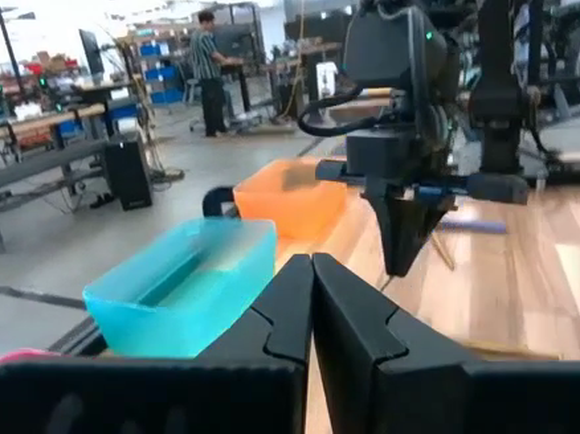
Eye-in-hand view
### Lateral offset direction of the teal bin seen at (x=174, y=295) relative to the TCP: left or right?
left

### In the wrist cam, what up/down offset separates the end effector's pointing axis from the teal bin? [cm] Just the number. Positive means down.
21.2

### How far forward along the tool axis does the teal bin sit relative to the gripper's fingertips? [cm] Just the number.
32.2

